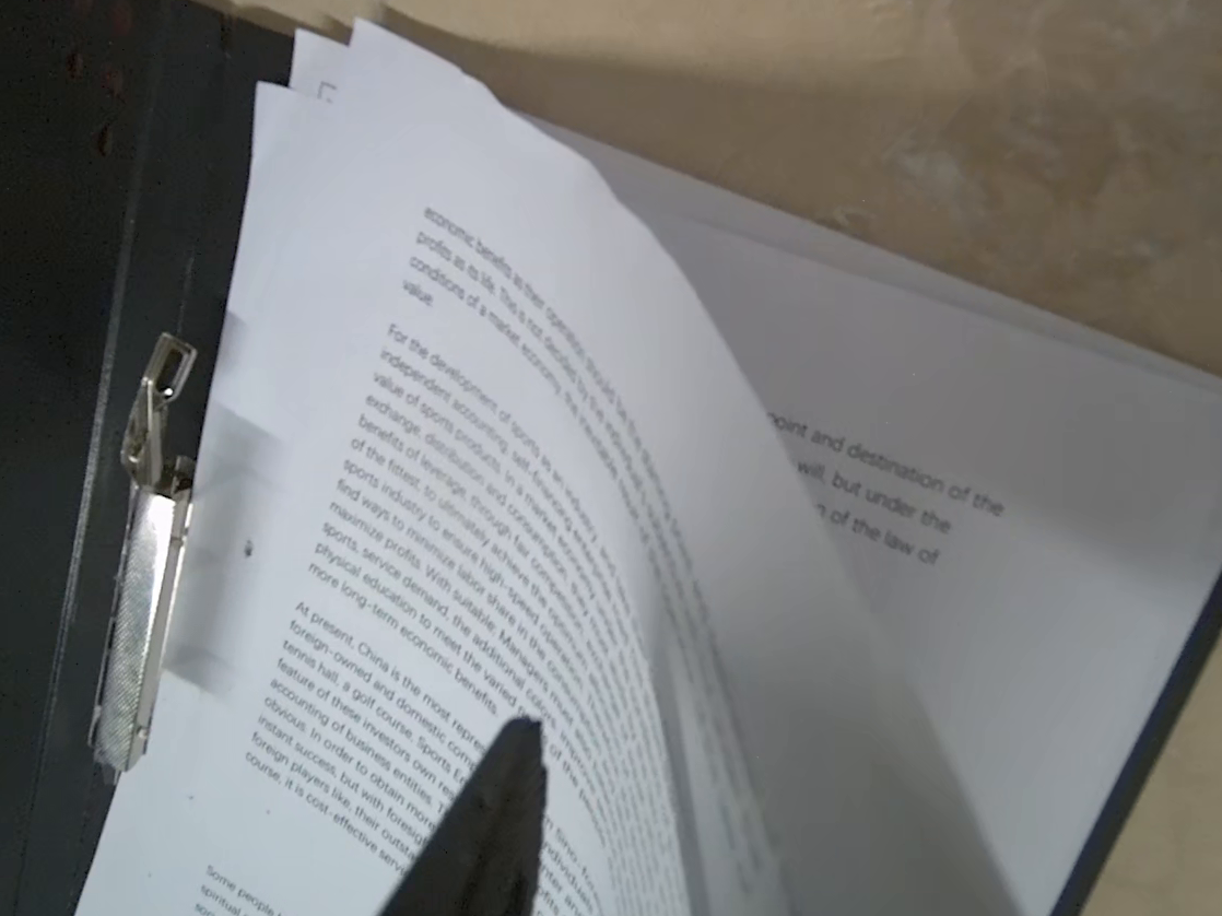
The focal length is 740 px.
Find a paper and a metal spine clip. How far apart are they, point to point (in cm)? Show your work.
Paper: pixel (502, 516), depth ~ 17.2 cm
Metal spine clip: pixel (160, 498), depth ~ 18.0 cm
Difference across the image ~ 8.5 cm
Depth difference = 18.0 - 17.2 = 0.8 cm
Total distance = sqrt(difference across the image**2 + depth difference**2) = sqrt(8.5**2 + 0.8**2) = 8.5 cm
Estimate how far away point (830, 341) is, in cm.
14.8
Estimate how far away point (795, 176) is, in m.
0.147
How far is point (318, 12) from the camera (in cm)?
17.5
